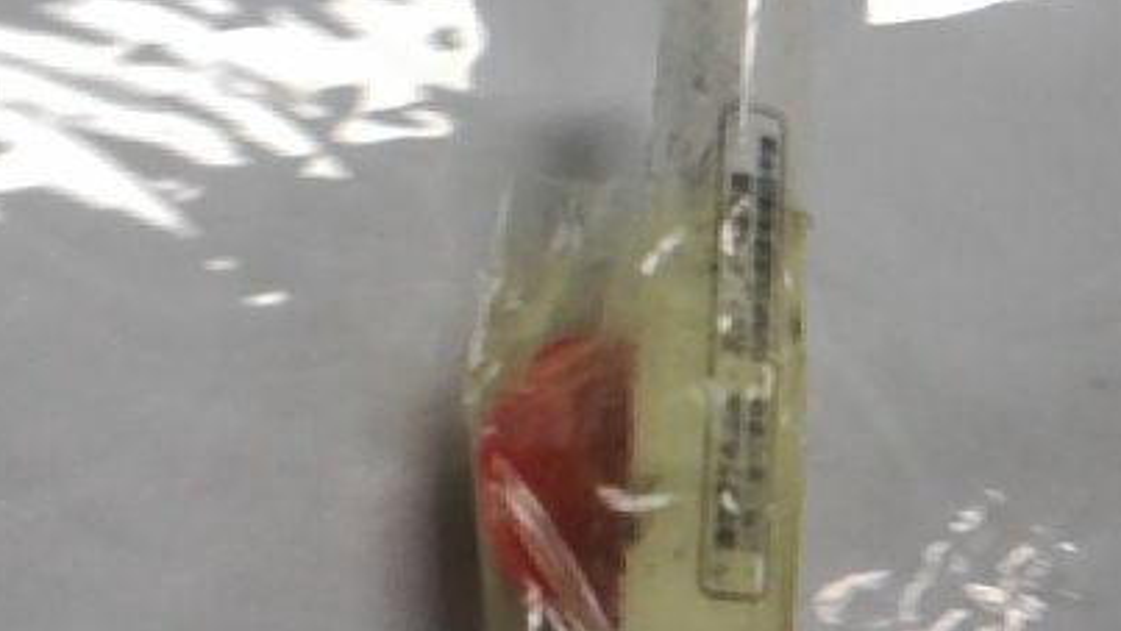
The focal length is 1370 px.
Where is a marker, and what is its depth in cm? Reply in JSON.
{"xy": [705, 309], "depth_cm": 10.5}
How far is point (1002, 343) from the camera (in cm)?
19.2
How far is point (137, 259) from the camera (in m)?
0.13
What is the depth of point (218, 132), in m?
0.14
